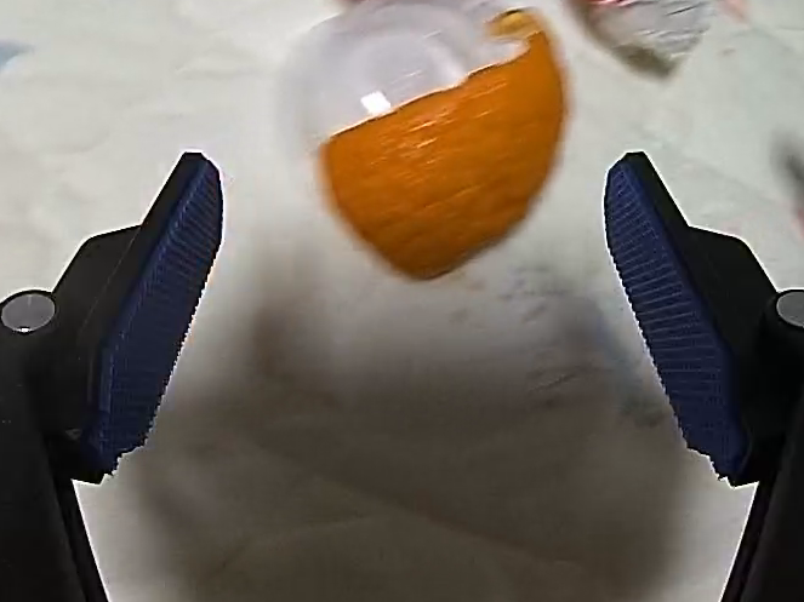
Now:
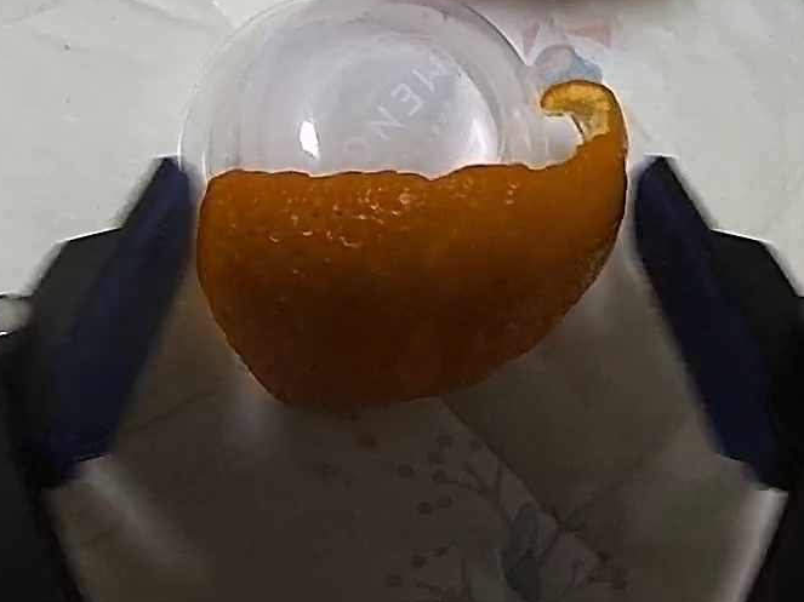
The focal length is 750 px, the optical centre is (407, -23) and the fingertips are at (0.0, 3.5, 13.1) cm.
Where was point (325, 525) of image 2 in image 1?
[475, 351]
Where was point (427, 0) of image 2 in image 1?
[395, 0]
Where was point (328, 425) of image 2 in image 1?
[443, 283]
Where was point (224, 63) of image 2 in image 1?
[285, 87]
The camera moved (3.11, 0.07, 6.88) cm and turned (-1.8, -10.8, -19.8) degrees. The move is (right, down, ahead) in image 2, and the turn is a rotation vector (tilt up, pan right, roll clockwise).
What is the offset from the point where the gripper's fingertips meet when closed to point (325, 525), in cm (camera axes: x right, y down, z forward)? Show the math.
Same point in image 1: (475, 351)
Lens distortion: too large to triangulate
Depth by eye ≈ 10.4 cm
Right of the camera ≈ -1.4 cm
Down from the camera ≈ 9.6 cm
Offset = (right, down, depth) − fingertips = (-1.4, 9.6, 10.4) − (0.0, 3.5, 13.1) = (-1.4, 6.1, -2.7) cm
Is that point where the fingertips would close? no
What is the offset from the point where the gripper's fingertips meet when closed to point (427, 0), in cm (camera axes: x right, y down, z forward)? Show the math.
Same point in image 1: (395, 0)
Lens distortion: small
Without the rotation = (395, 0) rotated by (1.8, 10.8, 19.8) degrees = (532, -4)
Shift in x = 532 − 427 = 105 px
Pixels from centre = 532 − 407 = 125 px
Depth = (focal length × move right − pixels from centre × move ahead) / shift = (750 × 3.11 − 125 × 6.88) / 105 = (2332.5 − 860) / 105 = 1472.5 / 105 = 14.0 cm
Right of the camera = (x − centre x) × depth / focal length = (427 − 407) × 14.0 / 750 = 0.4 cm
Down from the camera = (y − centre y) × depth / focal length = (0 − (-23)) × 14.0 / 750 = 0.4 cm
Offset = (right, down, depth) − fingertips = (0.4, 0.4, 14.0) − (0.0, 3.5, 13.1) = (0.4, -3.1, 0.9) cm
Is that point where the fingertips would close? no
